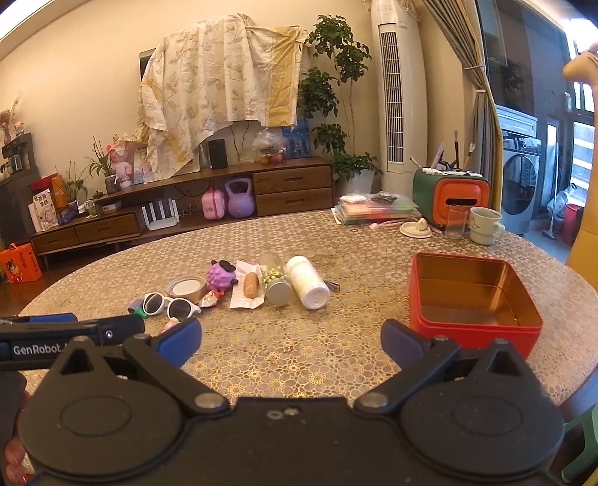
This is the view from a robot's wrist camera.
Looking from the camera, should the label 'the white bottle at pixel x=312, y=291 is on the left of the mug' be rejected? No
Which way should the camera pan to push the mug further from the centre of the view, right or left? Left
